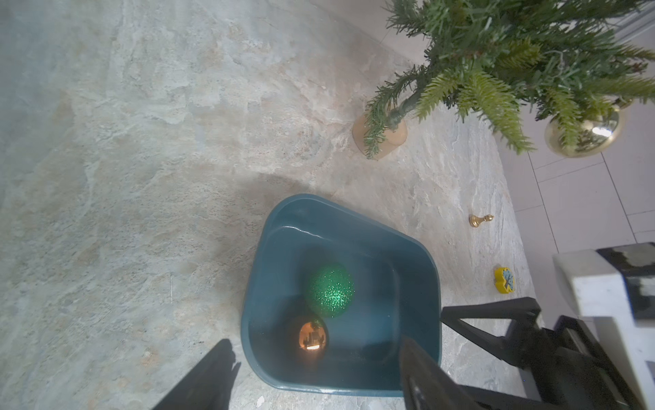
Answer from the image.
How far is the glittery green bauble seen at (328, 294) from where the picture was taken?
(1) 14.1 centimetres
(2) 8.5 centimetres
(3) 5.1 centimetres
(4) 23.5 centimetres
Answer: (4) 23.5 centimetres
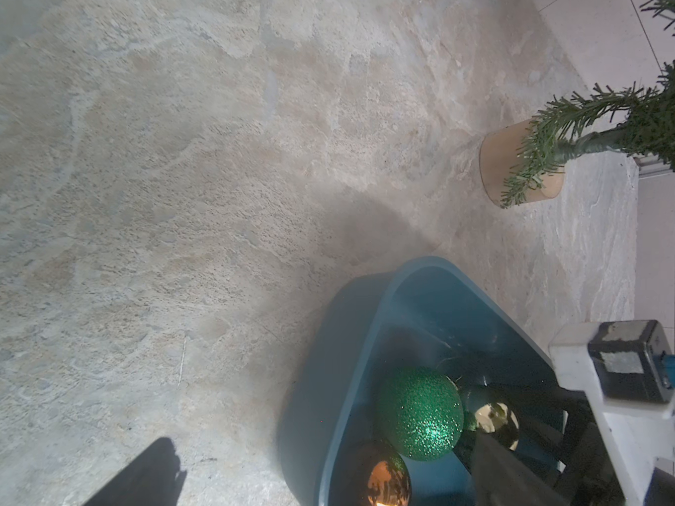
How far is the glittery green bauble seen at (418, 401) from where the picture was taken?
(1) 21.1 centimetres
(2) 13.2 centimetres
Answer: (1) 21.1 centimetres
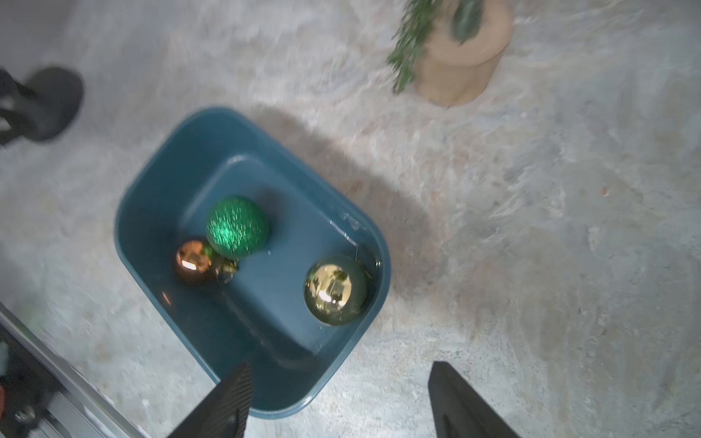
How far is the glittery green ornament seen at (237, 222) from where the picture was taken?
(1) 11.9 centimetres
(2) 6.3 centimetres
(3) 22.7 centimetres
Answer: (3) 22.7 centimetres
